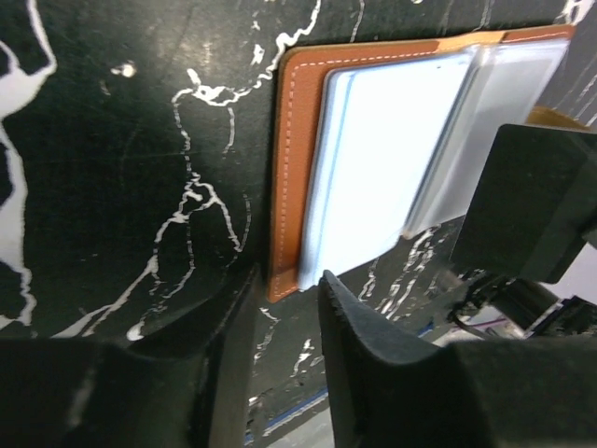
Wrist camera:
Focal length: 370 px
**How much further away from here is the spot at (296, 292) than the spot at (423, 64) in centimetres?**
Approximately 6.4 cm

**How much distance lies between the spot at (221, 140) and the spot at (54, 98), point to point in centimetres?**
Approximately 4.0 cm

**I'm trying to figure out how much farther back the spot at (279, 317) is than the spot at (221, 140). Any idea in centimetres?**
Approximately 8.7 cm

**What distance is the spot at (235, 191) from the camera at in centimetres?**
Approximately 11.7 cm

**If I'm looking through this camera, how far away is the spot at (238, 402) in centimetres?**
Approximately 9.0 cm

**please estimate depth for the spot at (54, 98)
Measure in centimetres.**
Approximately 7.2 cm

**From the spot at (235, 191), how far is the spot at (423, 64) in centimetres?**
Approximately 7.3 cm

